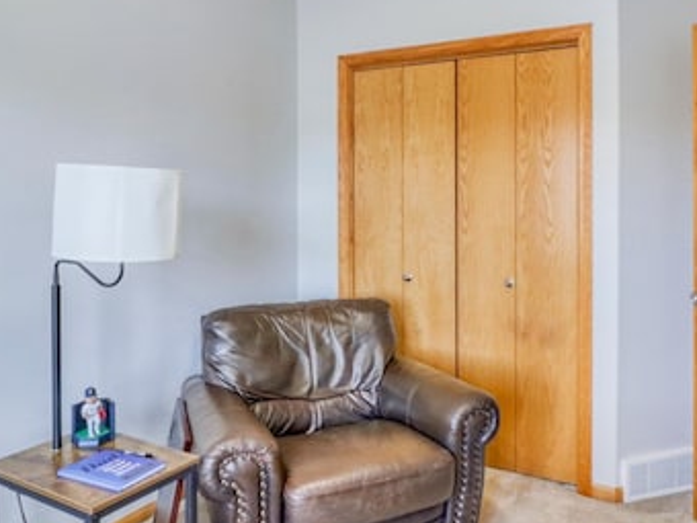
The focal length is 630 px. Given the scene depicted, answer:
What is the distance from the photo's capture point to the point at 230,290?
3.08 metres

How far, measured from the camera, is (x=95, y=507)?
1665mm

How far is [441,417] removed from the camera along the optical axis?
2.26 m

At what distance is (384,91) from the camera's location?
3.18 meters

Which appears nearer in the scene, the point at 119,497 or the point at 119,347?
the point at 119,497

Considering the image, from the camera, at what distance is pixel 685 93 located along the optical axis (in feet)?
8.44

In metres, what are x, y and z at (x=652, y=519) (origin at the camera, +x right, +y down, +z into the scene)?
(1.23, 1.03, 2.48)

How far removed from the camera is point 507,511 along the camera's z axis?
2621mm

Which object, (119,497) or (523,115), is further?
(523,115)

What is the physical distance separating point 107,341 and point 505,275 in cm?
170

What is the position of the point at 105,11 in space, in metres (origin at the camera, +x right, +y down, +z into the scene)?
(-0.91, -0.95, 2.42)

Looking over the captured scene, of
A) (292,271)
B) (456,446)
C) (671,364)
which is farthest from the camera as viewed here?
(292,271)

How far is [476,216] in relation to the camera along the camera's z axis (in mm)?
2962

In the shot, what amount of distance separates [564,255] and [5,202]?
2160 millimetres

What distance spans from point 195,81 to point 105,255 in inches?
50.2

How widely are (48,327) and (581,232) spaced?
210 cm

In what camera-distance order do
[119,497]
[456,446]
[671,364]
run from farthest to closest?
[671,364] > [456,446] > [119,497]

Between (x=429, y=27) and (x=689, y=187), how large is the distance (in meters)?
1.43

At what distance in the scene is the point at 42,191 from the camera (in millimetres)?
2269

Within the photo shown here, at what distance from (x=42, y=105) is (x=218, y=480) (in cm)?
139

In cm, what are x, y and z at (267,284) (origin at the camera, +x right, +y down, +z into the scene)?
(-40, 11, 331)

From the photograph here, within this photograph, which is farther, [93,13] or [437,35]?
[437,35]

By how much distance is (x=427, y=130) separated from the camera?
3.06 meters
